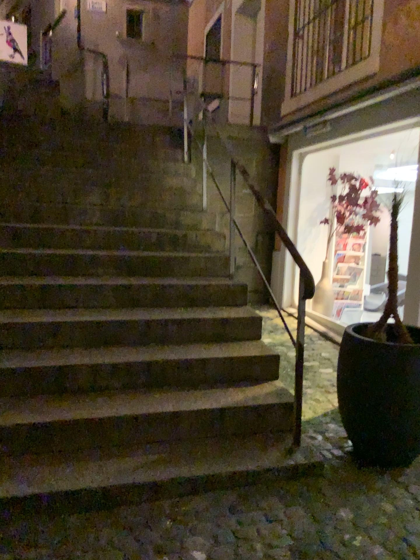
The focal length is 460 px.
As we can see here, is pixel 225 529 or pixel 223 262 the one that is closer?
pixel 225 529

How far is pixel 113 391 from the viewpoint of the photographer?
8.22 ft

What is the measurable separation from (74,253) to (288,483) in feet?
7.16

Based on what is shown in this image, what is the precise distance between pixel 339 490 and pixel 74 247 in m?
2.43

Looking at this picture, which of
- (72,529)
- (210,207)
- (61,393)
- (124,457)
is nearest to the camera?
(72,529)

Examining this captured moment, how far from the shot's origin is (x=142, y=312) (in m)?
3.03

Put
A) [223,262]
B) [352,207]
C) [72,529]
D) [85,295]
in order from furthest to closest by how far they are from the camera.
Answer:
[352,207] > [223,262] > [85,295] > [72,529]

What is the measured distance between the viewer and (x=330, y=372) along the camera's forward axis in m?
3.57

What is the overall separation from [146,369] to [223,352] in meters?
0.49

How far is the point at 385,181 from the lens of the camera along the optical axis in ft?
7.82

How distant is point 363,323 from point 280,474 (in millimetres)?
895

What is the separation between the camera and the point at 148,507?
2008 mm

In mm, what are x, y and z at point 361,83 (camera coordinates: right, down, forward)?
(1205, -1514, 3680)

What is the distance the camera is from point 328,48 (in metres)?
4.52

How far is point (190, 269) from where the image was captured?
3523mm

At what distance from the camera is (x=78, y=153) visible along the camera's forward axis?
190 inches

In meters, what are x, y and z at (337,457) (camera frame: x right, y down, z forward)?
(0.65, 0.94, 2.37)

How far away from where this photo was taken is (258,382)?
2701 millimetres

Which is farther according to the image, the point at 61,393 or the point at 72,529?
the point at 61,393

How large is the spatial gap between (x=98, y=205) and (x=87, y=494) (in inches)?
98.0

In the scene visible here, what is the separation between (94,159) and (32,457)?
10.8 ft

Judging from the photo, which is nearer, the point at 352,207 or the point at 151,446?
the point at 151,446

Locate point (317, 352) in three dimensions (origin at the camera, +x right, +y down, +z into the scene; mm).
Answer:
(919, 667, 3945)
